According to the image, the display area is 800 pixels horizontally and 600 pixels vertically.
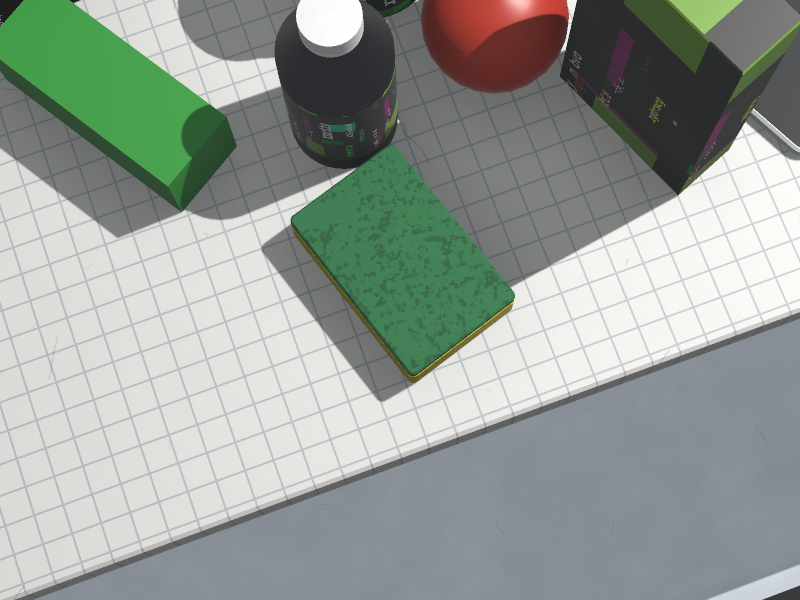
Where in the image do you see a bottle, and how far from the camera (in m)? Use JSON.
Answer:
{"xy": [338, 80], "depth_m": 0.731}

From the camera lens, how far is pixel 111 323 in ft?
2.68

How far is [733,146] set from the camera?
2.733 feet

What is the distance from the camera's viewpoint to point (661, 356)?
808mm

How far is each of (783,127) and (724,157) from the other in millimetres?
34

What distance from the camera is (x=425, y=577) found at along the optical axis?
169.9 cm

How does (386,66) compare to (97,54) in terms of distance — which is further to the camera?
(97,54)

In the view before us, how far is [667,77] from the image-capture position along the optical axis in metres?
0.72

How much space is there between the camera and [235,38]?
85.1cm

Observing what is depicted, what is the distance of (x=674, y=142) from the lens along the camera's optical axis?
77.7 centimetres

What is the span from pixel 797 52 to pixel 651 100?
4.77 inches

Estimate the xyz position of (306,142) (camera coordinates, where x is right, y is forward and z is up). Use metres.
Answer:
(-0.048, 0.811, 0.081)

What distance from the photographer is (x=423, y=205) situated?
2.626 ft

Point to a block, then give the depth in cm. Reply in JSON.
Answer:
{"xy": [115, 98], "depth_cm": 79.5}

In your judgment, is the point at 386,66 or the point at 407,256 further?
the point at 407,256

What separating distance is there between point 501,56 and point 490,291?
0.12 metres

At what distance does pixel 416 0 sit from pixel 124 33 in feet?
0.52

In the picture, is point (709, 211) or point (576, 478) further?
point (576, 478)

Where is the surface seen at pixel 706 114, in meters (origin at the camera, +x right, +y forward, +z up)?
(0.140, 0.720, 0.085)
